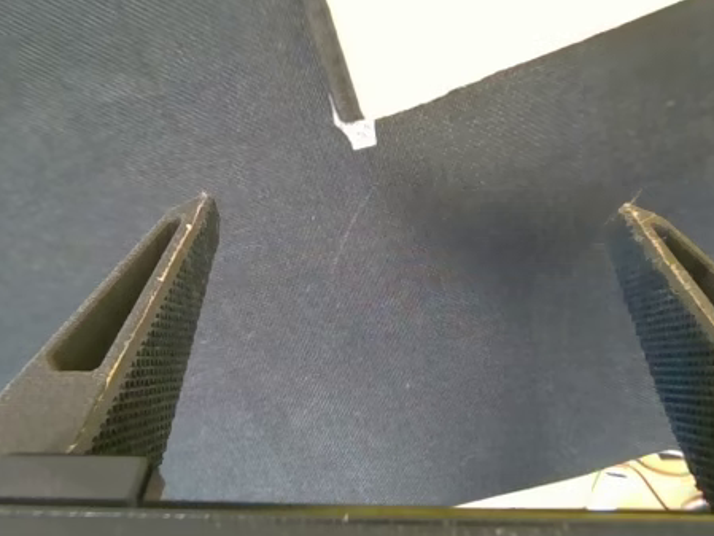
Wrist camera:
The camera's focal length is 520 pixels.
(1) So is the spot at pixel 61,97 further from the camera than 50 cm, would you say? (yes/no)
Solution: no
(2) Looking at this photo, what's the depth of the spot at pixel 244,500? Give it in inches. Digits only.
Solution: 12.5
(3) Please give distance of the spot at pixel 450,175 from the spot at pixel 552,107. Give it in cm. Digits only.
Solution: 4.7
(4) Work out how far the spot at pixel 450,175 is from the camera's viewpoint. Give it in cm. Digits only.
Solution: 21.5
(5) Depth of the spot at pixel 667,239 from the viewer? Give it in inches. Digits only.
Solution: 4.1
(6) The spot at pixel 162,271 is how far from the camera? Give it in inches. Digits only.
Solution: 3.8
